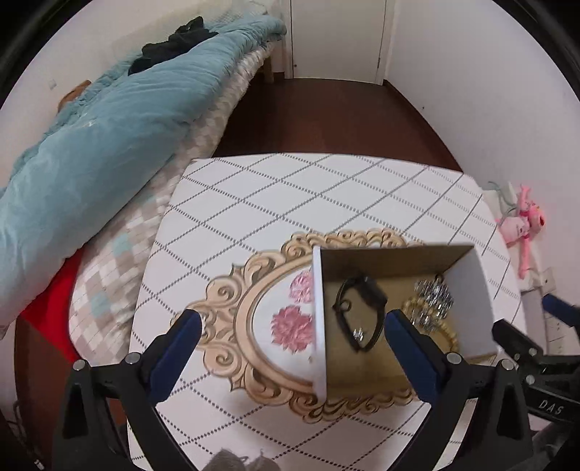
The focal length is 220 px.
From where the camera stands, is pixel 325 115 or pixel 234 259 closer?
pixel 234 259

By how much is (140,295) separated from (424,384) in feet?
0.97

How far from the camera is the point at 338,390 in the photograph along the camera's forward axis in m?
0.18

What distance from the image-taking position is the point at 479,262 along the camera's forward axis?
0.17 metres

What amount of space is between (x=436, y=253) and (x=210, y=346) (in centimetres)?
25.1

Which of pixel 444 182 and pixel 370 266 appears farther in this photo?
pixel 444 182

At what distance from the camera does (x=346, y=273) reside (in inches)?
8.54

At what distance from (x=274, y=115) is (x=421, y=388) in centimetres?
147.7

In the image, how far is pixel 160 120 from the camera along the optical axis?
0.26 meters

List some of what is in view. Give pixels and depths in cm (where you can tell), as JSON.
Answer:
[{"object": "small silver ring", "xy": [358, 334]}, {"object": "open cardboard box", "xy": [318, 311], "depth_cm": 15.4}, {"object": "gold bead chain", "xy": [440, 328]}, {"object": "table", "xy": [272, 202], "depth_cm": 29.5}, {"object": "gold ornate motif", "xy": [243, 318], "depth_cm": 22.1}, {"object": "teal duvet", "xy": [102, 145]}]

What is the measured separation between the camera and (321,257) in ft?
0.62

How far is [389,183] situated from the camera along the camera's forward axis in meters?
0.31

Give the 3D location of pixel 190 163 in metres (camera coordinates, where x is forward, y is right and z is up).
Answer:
(0.354, -0.185, 0.150)

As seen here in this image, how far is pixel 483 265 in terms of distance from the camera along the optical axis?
0.540 feet

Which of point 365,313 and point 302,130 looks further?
point 302,130

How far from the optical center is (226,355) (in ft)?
0.66

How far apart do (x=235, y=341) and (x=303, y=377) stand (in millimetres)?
78

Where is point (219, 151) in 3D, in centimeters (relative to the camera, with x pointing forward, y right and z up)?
(105.9, -38.4, 50.2)
